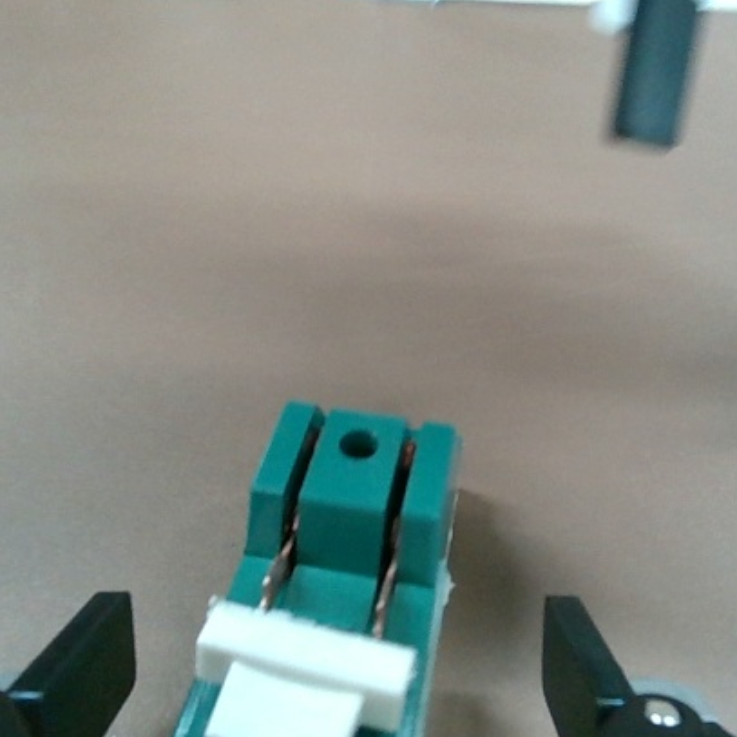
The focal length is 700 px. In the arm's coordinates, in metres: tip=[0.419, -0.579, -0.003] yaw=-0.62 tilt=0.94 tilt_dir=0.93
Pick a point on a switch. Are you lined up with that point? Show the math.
Switch: at (339, 562)
Where the gripper would land if lowered vertically: (338, 635)
Offset right in the picture ≈ 0.002 m
Offset up in the picture ≈ 0.001 m
Picture right, in the arm's axes = (cos(yaw), sin(yaw)) = (cos(-0.62), sin(-0.62)) = (0.814, -0.581)
Picture up, in the arm's axes = (-sin(yaw), cos(yaw)) = (0.581, 0.814)
Move = offset right × picture right + offset up × picture up = 0.002 × (0.814, -0.581) + 0.001 × (0.581, 0.814) = (0.002, 0.000) m
Target = tip + move = (0.419, -0.579) + (0.002, 0.000) = (0.421, -0.579) m
Length of the move = √(0.002² + 0.000²) = 0.002 m
Lined up (within 0.02 m)? 0.002 < 0.02, so yes
